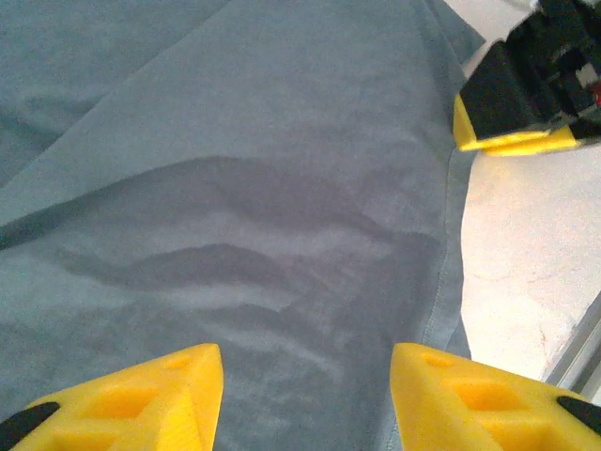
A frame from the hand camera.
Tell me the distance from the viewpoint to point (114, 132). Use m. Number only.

0.235

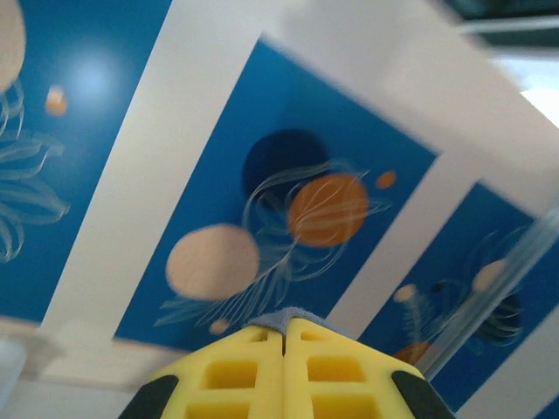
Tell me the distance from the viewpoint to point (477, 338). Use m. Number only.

0.886

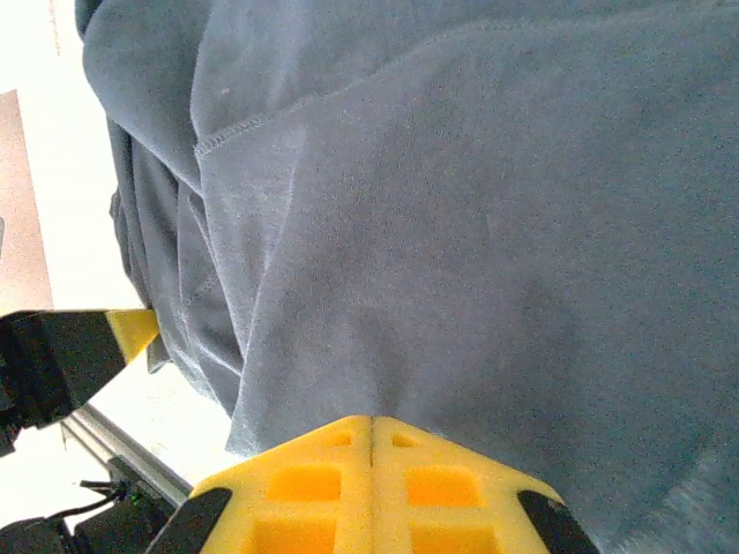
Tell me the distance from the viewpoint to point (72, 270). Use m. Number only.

0.518

